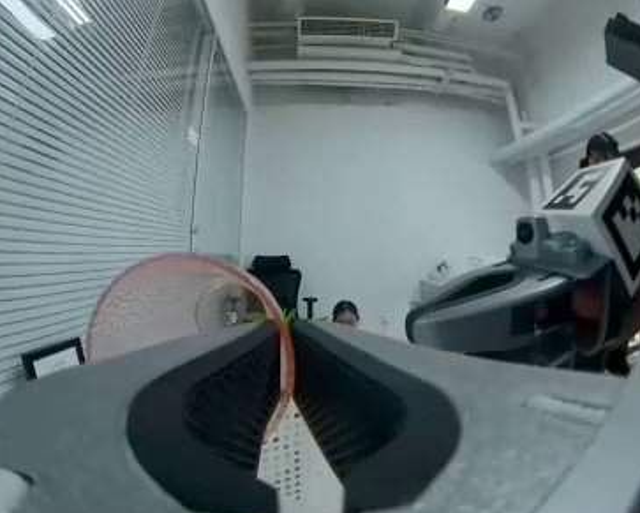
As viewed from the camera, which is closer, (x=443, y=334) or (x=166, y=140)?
(x=443, y=334)

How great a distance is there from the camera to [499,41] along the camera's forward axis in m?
2.012

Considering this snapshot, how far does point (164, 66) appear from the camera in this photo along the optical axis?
2.375 feet

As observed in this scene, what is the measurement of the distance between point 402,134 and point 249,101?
5.245ft

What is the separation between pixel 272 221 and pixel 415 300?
1.592m

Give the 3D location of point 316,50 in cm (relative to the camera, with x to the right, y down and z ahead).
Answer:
(1.2, -173.4, 182.3)

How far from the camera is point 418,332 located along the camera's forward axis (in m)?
0.170

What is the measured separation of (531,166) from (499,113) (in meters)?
0.801

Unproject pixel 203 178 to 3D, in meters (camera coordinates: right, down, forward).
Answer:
(-0.607, -0.391, 1.255)

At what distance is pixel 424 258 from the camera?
2616mm

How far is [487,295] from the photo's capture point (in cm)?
16.7

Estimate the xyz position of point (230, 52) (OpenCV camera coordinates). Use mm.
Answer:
(-588, -1358, 1370)

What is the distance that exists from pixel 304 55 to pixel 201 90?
1291 mm

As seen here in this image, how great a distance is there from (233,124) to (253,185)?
703 millimetres

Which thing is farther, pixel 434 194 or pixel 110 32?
pixel 434 194

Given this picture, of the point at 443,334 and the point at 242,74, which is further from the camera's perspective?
the point at 242,74

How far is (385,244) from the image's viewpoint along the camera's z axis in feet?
8.409

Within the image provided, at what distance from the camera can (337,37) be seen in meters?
1.717

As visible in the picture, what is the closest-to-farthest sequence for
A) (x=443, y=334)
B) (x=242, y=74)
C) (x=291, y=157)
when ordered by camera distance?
(x=443, y=334), (x=242, y=74), (x=291, y=157)

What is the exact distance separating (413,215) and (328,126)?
1.236m

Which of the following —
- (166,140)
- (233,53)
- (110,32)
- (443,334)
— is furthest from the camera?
(233,53)

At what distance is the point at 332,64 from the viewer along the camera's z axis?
192.7 centimetres

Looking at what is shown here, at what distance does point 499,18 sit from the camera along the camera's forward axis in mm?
1721
